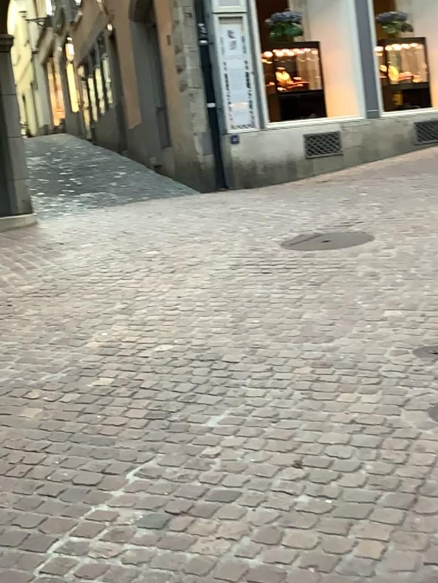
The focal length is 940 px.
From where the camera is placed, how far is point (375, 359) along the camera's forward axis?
4302mm

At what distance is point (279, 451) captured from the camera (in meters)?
3.38

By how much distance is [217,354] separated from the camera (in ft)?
15.1

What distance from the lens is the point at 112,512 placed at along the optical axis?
3031 millimetres

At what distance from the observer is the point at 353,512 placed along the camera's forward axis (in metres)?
2.86

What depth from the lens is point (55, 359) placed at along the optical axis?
4.78 m
